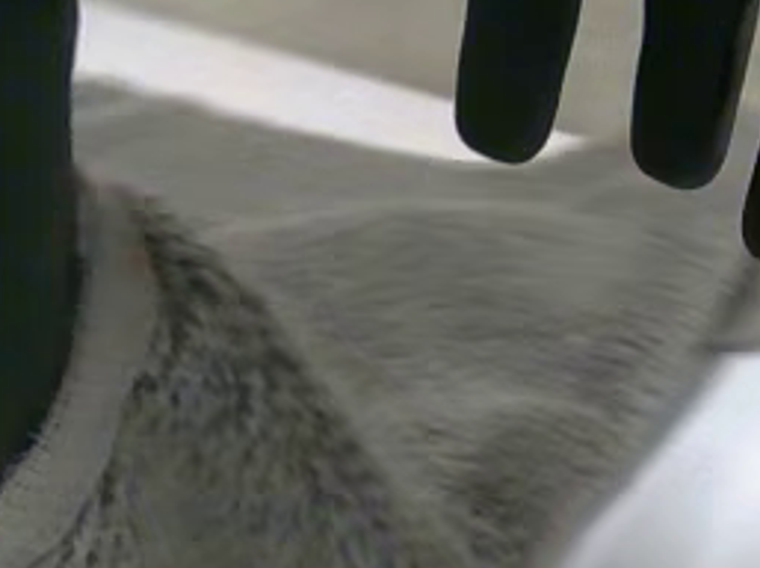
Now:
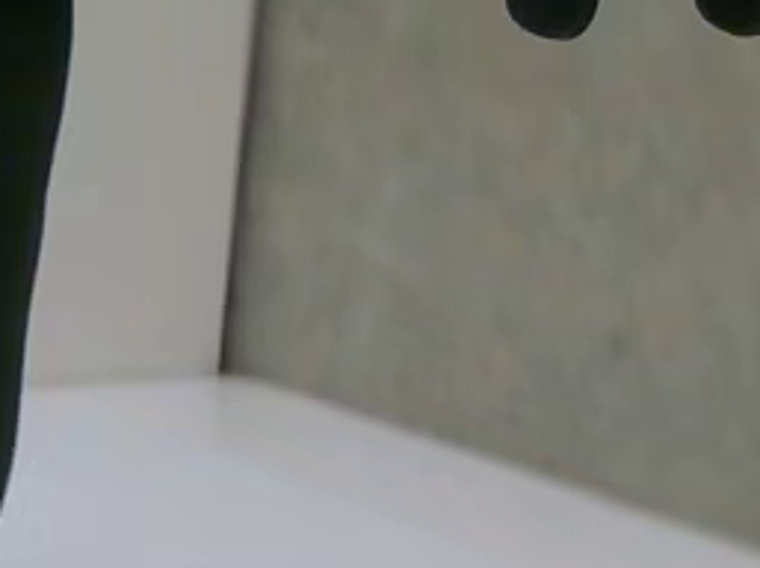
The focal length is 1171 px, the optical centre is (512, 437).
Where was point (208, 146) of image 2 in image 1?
out of view
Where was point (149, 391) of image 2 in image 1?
out of view
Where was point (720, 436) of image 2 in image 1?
out of view
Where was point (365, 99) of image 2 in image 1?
out of view
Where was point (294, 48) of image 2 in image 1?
out of view
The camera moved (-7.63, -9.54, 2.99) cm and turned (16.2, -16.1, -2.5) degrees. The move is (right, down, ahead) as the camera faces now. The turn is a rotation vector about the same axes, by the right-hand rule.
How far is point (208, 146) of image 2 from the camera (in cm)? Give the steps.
In image 1: out of view, so can't triangulate
Estimated depth ≈ 89.2 cm
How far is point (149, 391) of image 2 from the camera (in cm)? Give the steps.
In image 1: out of view, so can't triangulate
Estimated depth ≈ 86.1 cm
